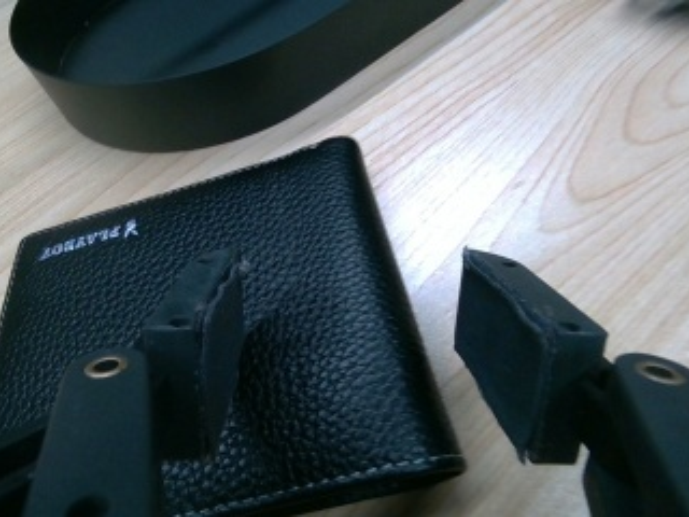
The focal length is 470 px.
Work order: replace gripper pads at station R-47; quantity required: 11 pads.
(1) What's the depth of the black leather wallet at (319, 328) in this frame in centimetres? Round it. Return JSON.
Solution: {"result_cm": 11}
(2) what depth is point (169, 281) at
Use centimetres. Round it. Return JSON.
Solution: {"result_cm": 11}
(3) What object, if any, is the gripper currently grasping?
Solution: No object is being grasped.
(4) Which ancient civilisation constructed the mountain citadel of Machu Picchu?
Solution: Machu Picchu was constructed by the Inca civilisation.
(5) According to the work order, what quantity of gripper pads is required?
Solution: 11 pads
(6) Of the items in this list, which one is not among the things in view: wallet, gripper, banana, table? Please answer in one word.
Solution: Banana
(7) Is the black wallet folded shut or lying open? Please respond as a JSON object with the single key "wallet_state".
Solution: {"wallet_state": "folded shut"}
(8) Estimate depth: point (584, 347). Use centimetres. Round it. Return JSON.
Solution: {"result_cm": 7}
